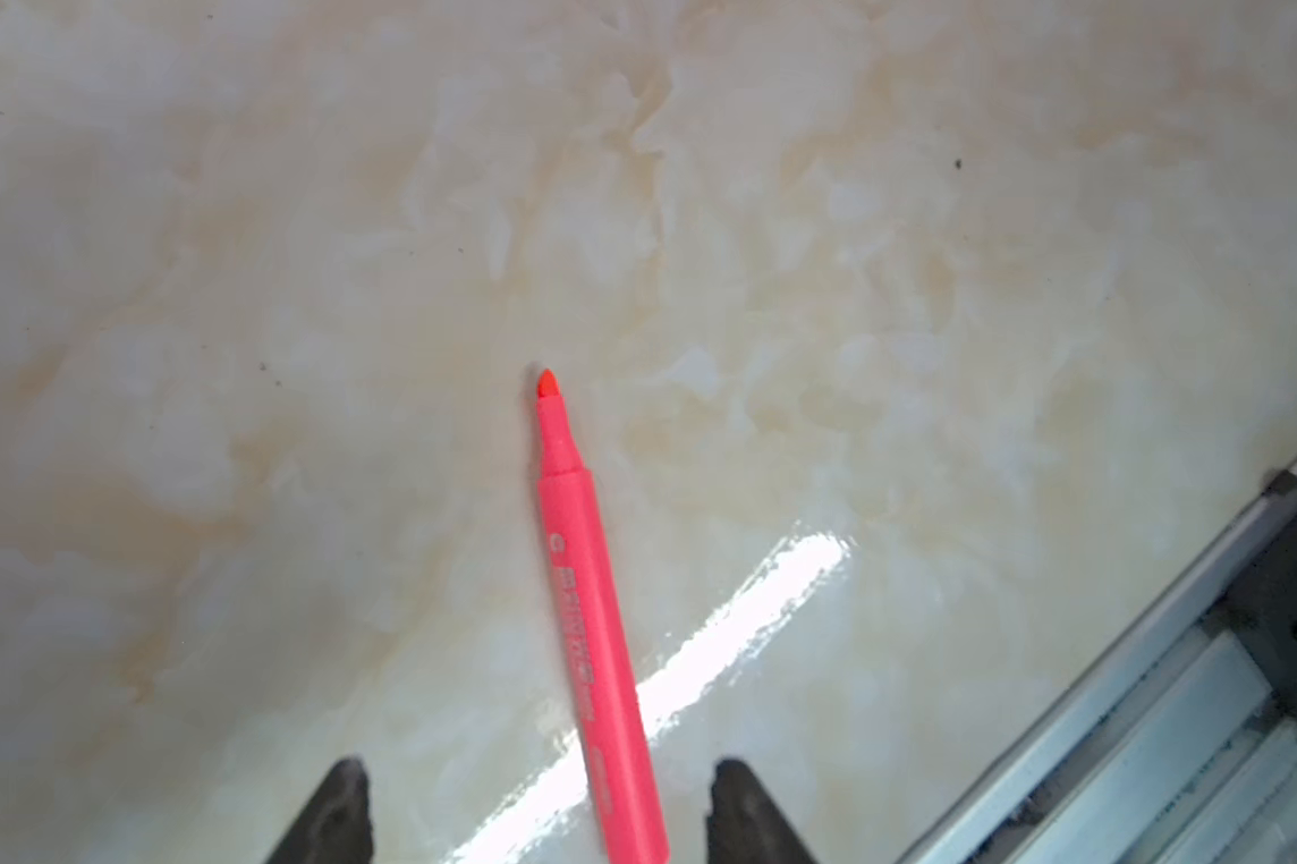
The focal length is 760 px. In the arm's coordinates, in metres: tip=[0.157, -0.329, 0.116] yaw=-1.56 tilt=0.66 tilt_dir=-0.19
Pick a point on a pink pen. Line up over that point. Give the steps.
Pink pen: at (603, 688)
Spot straight below the gripper: (474, 646)
Offset right in the image ≈ 0.032 m
Offset up in the image ≈ -0.009 m
Image right, in the arm's axes = (cos(yaw), sin(yaw)) = (cos(-1.56), sin(-1.56)) = (0.011, -1.000)
Image up, in the arm's axes = (-sin(yaw), cos(yaw)) = (1.000, 0.011)
Move = offset right × image right + offset up × image up = 0.032 × (0.011, -1.000) + (-0.009) × (1.000, 0.011) = (-0.009, -0.032) m
New position = tip + move = (0.157, -0.329) + (-0.009, -0.032) = (0.148, -0.361) m
Distance to move = √((-0.009)² + (-0.032)²) = 0.033 m
Lined up before moving (within 0.02 m)? 0.033 ≥ 0.02, so no
